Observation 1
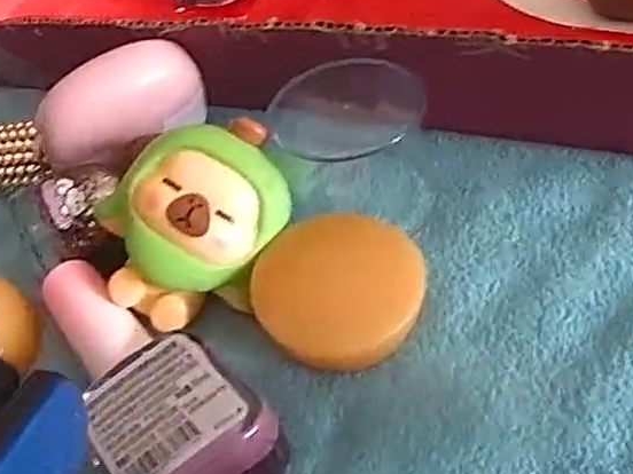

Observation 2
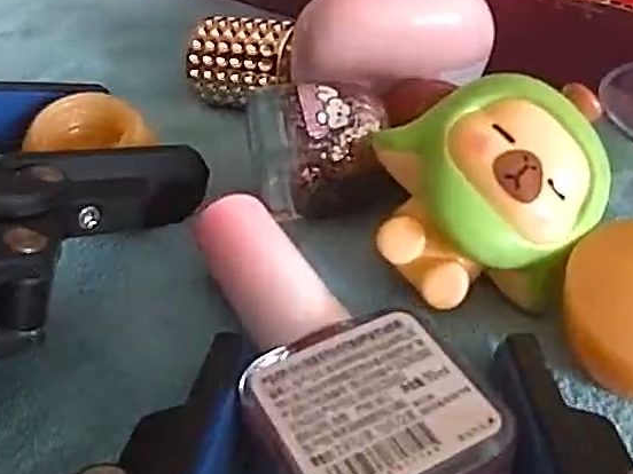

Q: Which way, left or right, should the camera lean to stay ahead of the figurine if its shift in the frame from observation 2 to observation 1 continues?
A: Left
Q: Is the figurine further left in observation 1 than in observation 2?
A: Yes
